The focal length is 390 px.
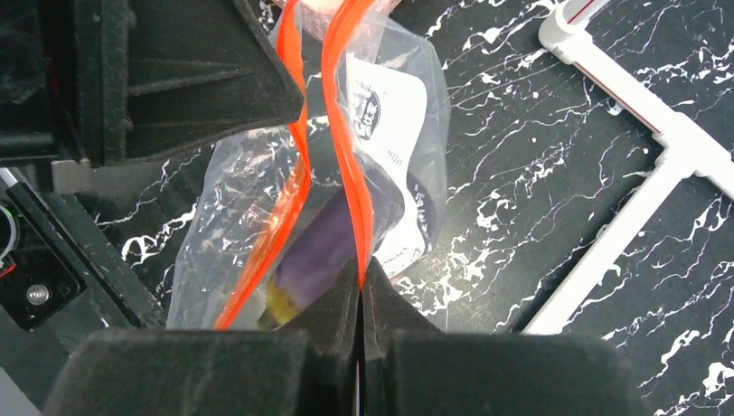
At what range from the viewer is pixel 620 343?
0.41 meters

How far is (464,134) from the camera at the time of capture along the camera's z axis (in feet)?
1.36

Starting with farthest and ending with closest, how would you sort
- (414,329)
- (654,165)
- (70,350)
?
(654,165)
(70,350)
(414,329)

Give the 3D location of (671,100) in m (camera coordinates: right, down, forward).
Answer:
(0.336, -0.118, 0.431)

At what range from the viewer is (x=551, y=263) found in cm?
41.5

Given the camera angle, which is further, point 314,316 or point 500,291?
point 500,291

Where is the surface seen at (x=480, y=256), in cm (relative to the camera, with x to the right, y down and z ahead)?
(11.9, 5.1, 41.1)

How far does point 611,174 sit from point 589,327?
16.6cm

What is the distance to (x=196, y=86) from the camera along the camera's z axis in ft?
0.41

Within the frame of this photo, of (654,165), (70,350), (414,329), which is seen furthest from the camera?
(654,165)

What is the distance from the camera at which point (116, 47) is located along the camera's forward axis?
0.09 meters

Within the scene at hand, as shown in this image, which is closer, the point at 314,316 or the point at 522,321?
the point at 314,316

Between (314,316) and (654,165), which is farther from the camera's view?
(654,165)

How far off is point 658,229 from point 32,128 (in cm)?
51.8

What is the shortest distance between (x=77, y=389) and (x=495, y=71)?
452 millimetres

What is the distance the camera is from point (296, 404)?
0.117ft

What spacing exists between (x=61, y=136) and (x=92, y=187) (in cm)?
36.1

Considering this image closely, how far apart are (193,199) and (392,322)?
363mm

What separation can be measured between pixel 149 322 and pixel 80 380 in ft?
1.36

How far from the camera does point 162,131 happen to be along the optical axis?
12.1cm

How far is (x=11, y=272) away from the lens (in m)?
0.38

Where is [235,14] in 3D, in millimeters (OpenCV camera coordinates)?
(-39, -58, 117)

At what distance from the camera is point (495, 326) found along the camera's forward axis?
408 mm
